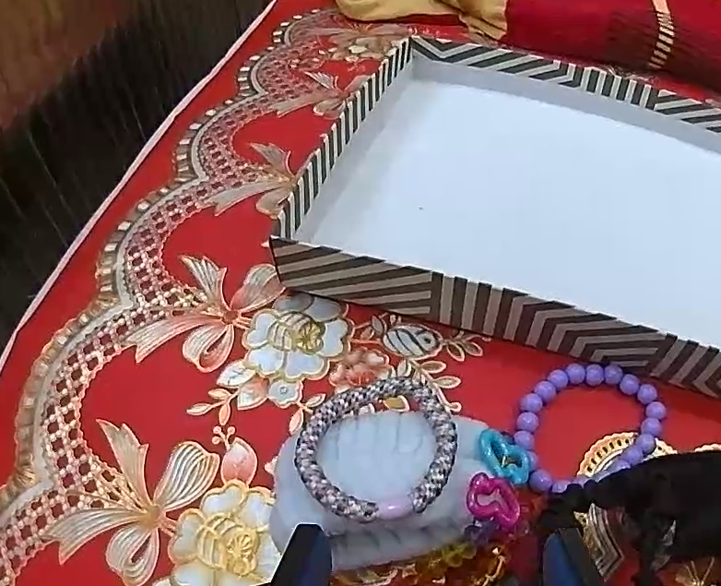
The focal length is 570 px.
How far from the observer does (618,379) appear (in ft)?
0.766

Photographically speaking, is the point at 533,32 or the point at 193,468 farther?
the point at 533,32

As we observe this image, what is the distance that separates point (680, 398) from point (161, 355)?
25.0cm

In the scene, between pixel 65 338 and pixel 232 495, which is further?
pixel 65 338

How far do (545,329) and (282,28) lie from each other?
0.410m

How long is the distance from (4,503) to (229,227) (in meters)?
0.192

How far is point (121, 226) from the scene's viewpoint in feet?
1.101

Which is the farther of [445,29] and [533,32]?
[445,29]

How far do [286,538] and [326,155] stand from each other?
203mm

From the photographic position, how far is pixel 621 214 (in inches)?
12.20

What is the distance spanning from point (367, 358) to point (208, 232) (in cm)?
13.0

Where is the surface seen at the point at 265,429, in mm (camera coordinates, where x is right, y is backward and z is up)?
(-42, -238, -57)

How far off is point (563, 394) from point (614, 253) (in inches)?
3.87

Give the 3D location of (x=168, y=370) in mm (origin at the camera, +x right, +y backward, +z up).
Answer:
(-93, -263, -34)

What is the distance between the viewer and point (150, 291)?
0.297m

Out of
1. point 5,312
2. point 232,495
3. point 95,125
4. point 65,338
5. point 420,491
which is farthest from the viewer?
point 95,125

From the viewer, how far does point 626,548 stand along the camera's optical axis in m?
0.191

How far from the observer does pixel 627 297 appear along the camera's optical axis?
0.270 meters

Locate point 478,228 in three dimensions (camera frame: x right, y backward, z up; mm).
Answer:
(63, -304, 36)

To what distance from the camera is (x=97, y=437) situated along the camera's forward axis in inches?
9.57

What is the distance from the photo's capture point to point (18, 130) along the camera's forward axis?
0.385m

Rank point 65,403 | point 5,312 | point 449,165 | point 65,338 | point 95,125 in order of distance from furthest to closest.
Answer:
1. point 95,125
2. point 5,312
3. point 449,165
4. point 65,338
5. point 65,403

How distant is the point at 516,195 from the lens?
1.053 ft
